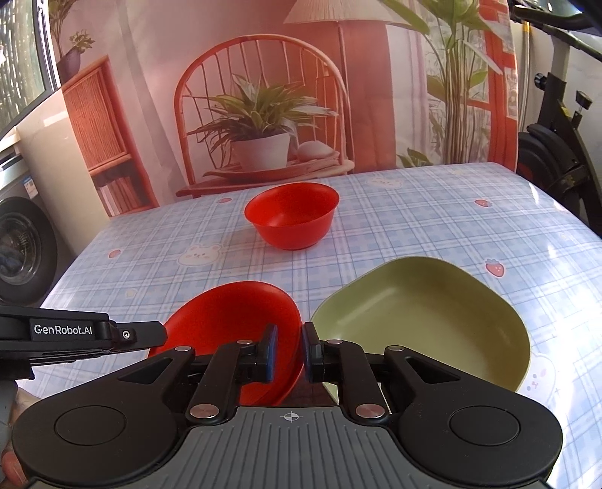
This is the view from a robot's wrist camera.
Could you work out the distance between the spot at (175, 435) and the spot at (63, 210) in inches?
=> Around 62.3 inches.
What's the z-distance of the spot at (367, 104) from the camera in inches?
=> I'd say 22.8 inches.
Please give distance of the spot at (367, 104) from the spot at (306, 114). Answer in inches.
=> My estimate is 5.9 inches.
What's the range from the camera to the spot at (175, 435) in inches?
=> The camera is 1.8 inches from the spot at (175, 435).
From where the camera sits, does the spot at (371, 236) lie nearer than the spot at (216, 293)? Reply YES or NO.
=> NO
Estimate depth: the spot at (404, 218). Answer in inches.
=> Around 14.8 inches.
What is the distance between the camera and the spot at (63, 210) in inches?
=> The spot at (63, 210) sits about 42.6 inches away.
